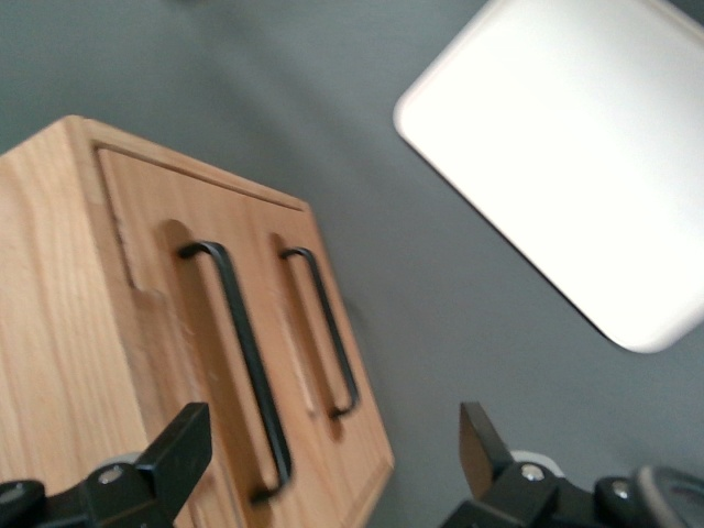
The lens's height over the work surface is 49.5 centimetres.
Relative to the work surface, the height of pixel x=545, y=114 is 0.0 centimetres.
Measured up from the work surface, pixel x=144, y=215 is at 29.4 centimetres.
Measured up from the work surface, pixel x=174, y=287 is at 28.7 centimetres.
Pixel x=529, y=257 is 0.0 centimetres above the work surface.
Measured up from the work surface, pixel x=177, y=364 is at 30.4 centimetres.
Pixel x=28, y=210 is 33.2 centimetres above the work surface.
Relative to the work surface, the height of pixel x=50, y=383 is 33.3 centimetres.
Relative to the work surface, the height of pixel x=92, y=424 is 33.5 centimetres.
